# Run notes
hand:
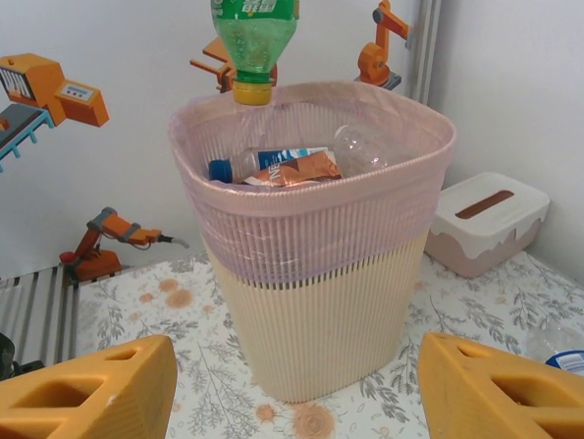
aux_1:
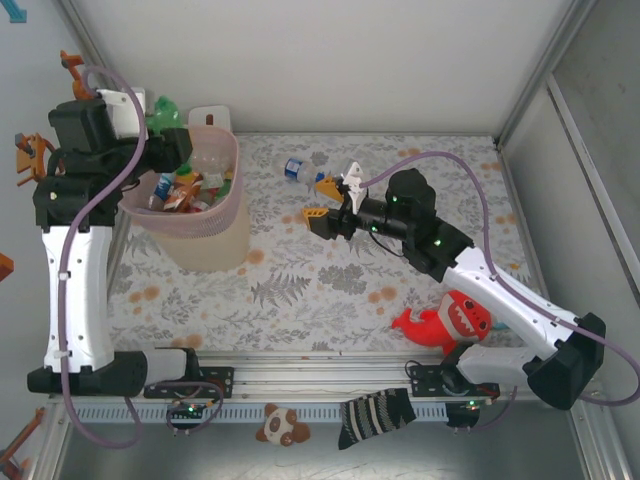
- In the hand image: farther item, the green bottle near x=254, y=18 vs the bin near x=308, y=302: bin
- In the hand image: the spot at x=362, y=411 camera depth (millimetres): 443
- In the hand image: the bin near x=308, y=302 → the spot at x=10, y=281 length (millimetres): 590
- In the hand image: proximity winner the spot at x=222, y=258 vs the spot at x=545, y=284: spot at x=222, y=258
